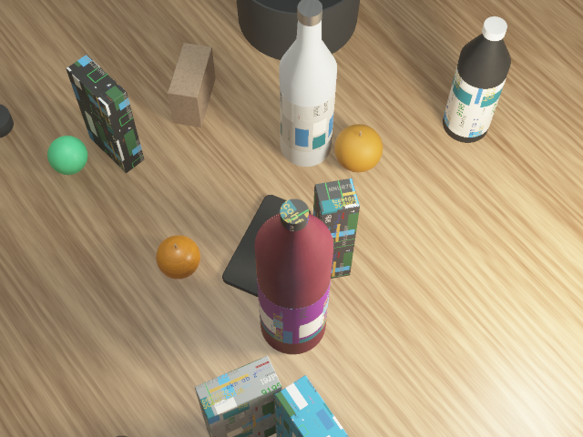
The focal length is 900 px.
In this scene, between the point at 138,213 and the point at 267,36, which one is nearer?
the point at 138,213

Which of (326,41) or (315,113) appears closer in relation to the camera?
(315,113)

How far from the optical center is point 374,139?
4.177 ft

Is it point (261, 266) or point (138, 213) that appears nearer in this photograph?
point (261, 266)

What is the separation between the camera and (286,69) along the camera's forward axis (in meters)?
1.16

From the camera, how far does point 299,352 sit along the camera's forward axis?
3.865ft

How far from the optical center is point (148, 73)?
55.19 inches

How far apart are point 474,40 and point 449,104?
0.413ft

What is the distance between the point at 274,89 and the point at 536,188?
0.42m

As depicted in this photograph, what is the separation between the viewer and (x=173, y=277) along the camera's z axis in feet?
3.96

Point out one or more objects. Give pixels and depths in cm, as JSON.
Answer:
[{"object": "bottle", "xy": [293, 278], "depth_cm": 97.5}, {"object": "ball", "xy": [67, 155], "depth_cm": 126.8}, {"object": "box", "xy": [106, 113], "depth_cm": 118.6}]

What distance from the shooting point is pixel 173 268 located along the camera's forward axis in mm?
1192

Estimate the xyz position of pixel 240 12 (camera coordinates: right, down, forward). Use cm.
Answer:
(-8.0, -32.2, 139.8)

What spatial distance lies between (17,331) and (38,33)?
1.680ft

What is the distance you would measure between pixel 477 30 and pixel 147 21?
0.53 meters

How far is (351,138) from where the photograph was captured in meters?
1.27

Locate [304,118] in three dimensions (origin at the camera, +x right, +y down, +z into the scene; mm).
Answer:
(18, -135, 1213)

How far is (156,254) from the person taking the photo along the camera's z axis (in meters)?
1.21
